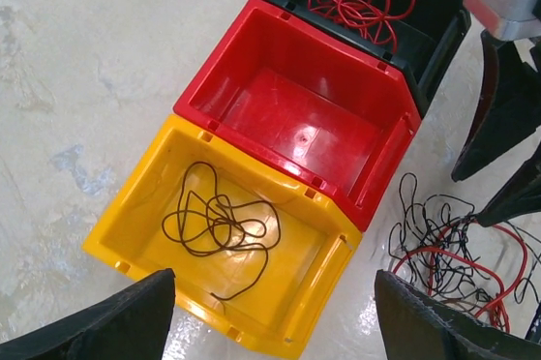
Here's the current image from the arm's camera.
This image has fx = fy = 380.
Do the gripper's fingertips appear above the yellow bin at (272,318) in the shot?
Yes.
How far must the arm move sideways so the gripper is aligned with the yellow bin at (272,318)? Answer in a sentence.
Lining my fingers up with the yellow bin at (272,318) takes a sideways move of 1.1 cm to the left.
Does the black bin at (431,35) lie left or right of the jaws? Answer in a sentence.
The lateral correction needed for the black bin at (431,35) is to the right.
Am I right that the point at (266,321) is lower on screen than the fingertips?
Yes.
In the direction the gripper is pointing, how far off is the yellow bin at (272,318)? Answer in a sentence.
The gripper's remaining advance to be level with the yellow bin at (272,318) is 7.5 cm.
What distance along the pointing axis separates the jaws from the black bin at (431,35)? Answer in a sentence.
Measured along the approach axis, the fingertips are short of the black bin at (431,35) by 32.5 cm.
